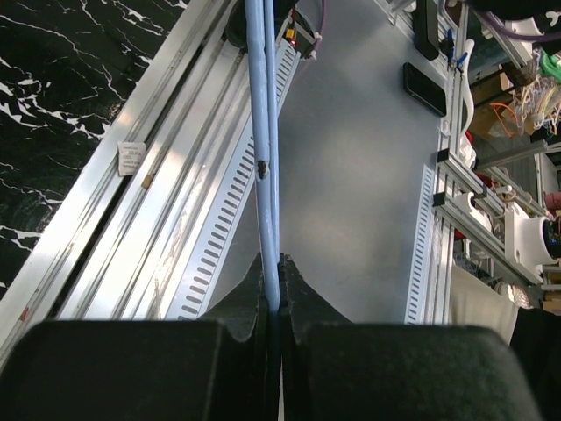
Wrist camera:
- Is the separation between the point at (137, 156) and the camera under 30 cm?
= no
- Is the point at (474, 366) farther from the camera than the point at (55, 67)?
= no
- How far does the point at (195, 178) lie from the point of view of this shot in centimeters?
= 39.8
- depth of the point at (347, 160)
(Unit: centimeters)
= 55.7
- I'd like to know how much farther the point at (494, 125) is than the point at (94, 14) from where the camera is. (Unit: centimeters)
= 215.5
